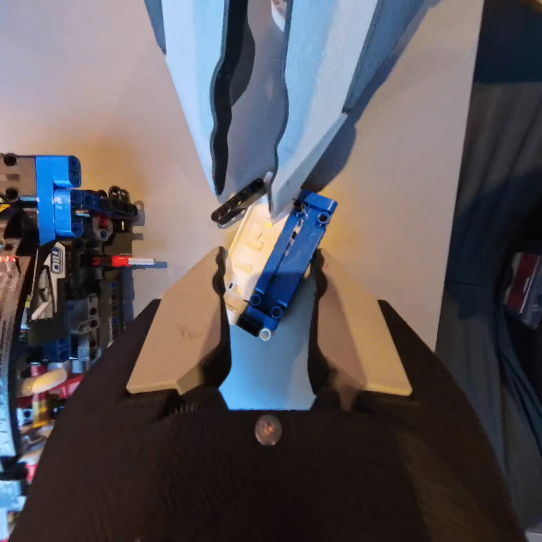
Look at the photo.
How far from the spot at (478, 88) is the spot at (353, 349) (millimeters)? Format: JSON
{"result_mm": 325}
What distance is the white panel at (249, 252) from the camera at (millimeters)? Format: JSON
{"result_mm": 147}
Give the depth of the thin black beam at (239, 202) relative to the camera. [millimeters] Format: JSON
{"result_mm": 142}
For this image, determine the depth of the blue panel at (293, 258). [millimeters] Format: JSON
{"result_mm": 146}
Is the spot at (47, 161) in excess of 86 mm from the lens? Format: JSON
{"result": true}
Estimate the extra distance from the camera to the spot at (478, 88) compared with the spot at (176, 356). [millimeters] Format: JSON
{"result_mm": 164}
